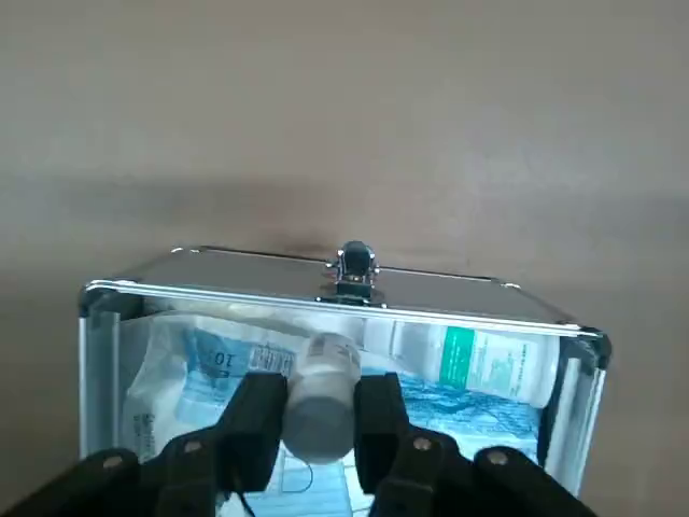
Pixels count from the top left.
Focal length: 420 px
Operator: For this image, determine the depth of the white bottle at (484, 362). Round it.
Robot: It's roughly 8 in from the lens.
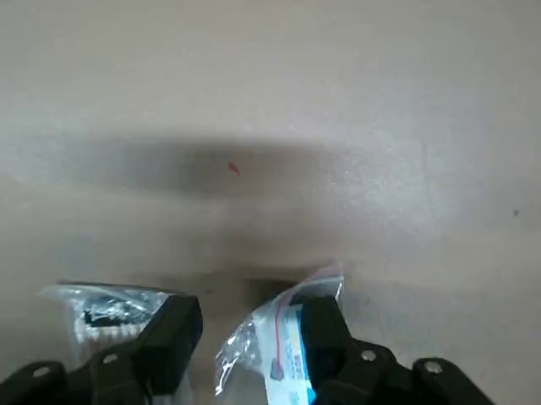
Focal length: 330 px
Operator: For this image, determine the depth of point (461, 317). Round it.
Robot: It's roughly 8 in from the lens.
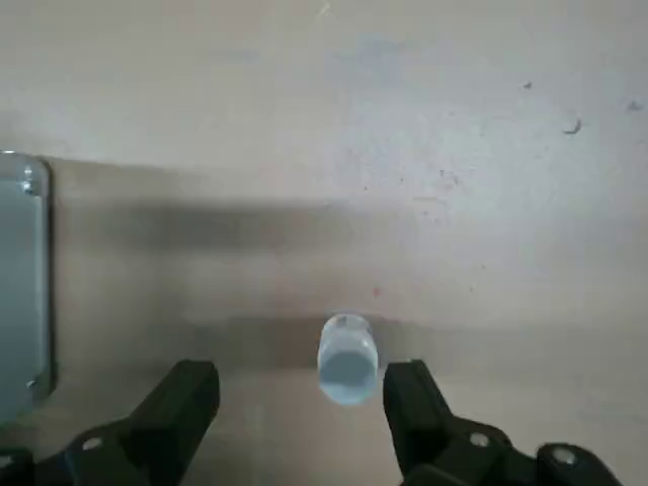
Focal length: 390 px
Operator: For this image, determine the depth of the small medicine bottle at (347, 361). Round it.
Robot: It's roughly 7 in from the lens.
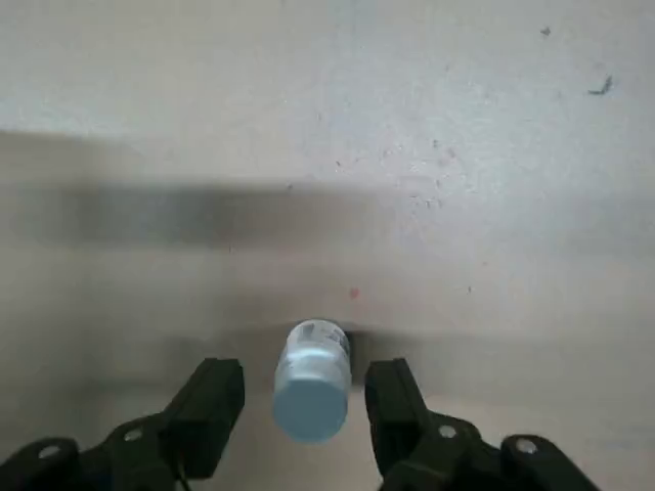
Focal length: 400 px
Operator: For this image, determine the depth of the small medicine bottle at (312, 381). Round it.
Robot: It's roughly 6 in from the lens.
